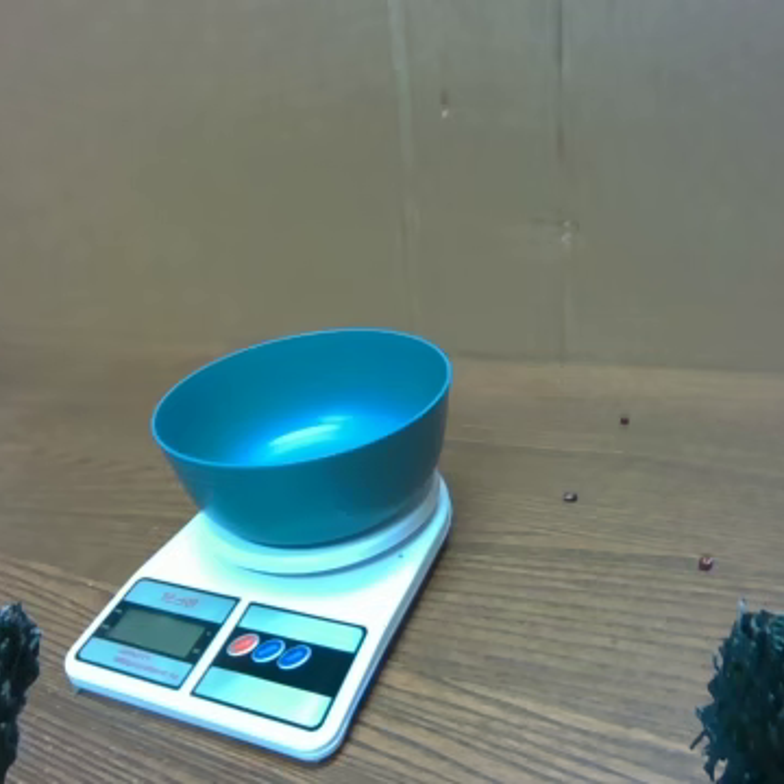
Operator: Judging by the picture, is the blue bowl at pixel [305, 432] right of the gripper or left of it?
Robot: left
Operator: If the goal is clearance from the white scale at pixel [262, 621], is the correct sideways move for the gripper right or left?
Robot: right
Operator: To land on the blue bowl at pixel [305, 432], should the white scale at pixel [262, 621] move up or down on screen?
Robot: up
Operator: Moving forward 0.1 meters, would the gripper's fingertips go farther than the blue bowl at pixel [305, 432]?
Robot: Nope.
